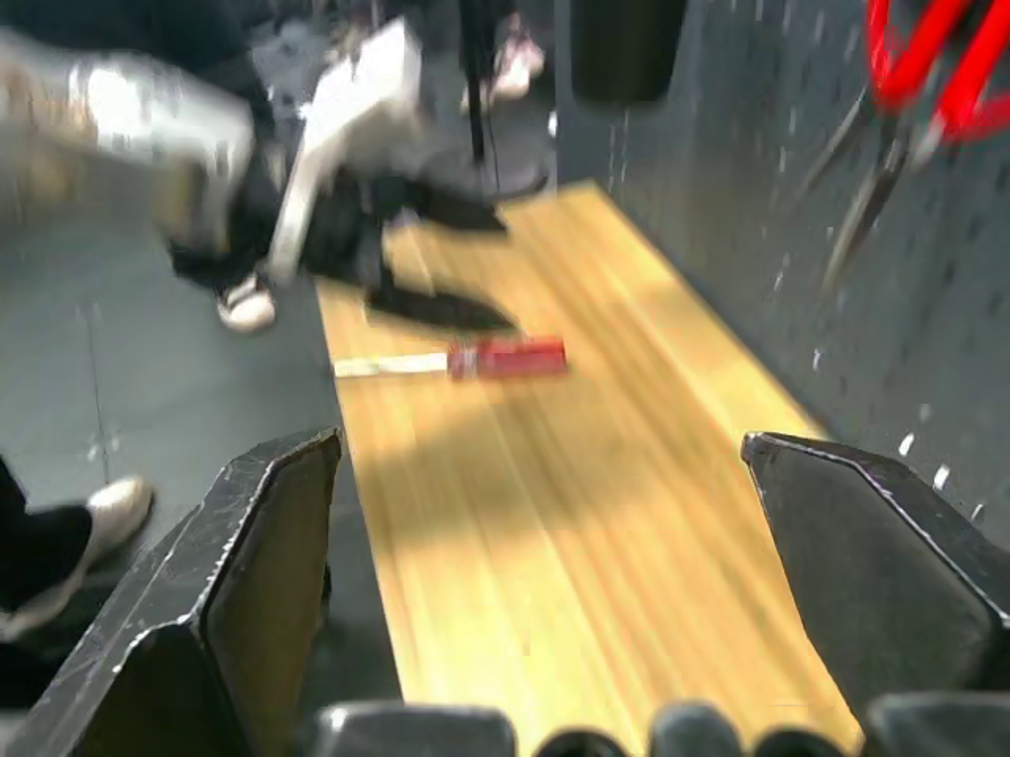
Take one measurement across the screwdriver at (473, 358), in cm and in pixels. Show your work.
True size ≈ 16.9 cm
Endpoints: (333, 364), (565, 355)
Size in the image = sqrt((565 - 333)^2 + (364 - 355)^2) = 232 px
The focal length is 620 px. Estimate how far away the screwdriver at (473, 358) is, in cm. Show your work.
Distance from the camera = focal length * true size / size in the image = 620 * 16.9 / 232 = 45.2 cm
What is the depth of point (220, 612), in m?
0.060
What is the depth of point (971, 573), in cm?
6.1
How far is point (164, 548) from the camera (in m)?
0.066
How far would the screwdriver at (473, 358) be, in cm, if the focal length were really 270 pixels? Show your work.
Distance from the camera = focal length * true size / size in the image = 270 * 16.9 / 232 = 19.7 cm
